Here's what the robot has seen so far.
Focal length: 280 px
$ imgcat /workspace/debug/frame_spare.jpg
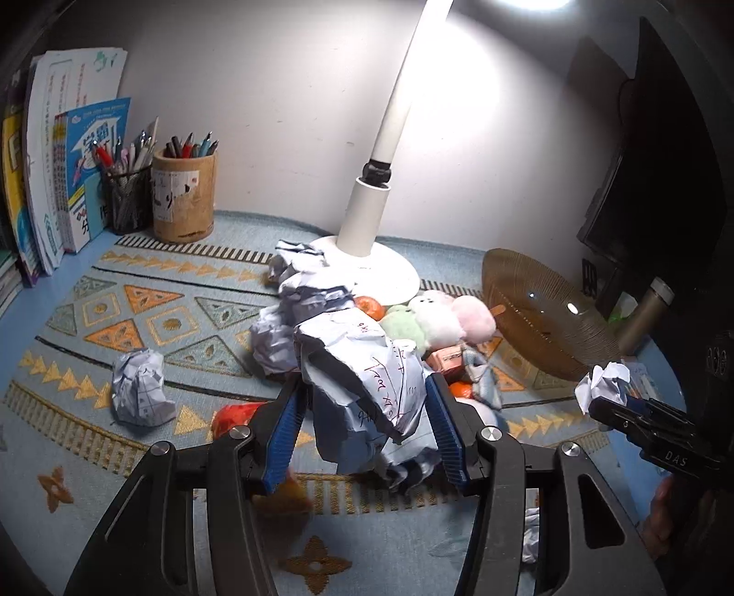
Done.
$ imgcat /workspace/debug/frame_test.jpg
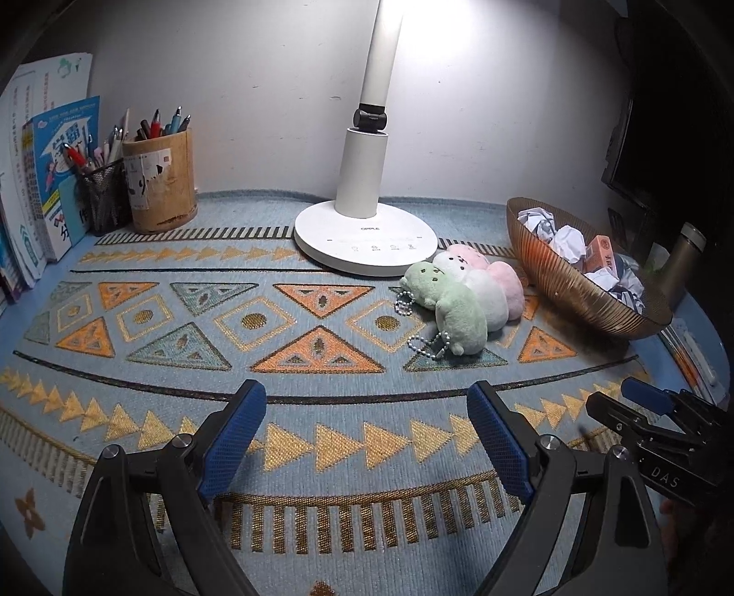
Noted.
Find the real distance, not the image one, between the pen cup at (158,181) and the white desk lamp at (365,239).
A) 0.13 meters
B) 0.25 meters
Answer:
B) 0.25 meters
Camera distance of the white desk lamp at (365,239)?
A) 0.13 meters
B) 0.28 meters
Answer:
B) 0.28 meters
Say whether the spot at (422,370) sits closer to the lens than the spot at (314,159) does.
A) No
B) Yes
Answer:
B) Yes
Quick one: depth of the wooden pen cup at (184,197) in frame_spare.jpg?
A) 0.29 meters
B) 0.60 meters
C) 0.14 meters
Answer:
A) 0.29 meters
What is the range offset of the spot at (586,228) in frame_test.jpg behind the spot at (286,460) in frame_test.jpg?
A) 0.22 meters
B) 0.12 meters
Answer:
A) 0.22 meters
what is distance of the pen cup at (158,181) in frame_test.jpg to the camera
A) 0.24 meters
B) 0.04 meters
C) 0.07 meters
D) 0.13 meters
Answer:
A) 0.24 meters
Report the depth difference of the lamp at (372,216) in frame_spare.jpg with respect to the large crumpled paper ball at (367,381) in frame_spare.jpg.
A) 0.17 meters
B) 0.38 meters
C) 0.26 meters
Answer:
C) 0.26 meters
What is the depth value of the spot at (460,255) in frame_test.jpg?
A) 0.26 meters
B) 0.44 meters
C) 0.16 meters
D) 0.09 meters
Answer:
A) 0.26 meters
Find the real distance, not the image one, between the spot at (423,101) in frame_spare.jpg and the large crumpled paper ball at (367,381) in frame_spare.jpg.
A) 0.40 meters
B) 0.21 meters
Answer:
A) 0.40 meters
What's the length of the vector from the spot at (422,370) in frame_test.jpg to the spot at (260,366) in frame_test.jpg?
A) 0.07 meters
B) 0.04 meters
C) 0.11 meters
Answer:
C) 0.11 meters
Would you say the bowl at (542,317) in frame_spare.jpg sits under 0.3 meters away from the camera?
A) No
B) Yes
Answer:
A) No
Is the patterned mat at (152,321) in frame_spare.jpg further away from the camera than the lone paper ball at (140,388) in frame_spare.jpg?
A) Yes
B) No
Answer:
A) Yes
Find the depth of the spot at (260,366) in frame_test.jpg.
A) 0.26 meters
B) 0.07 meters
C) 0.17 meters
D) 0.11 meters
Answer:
C) 0.17 meters
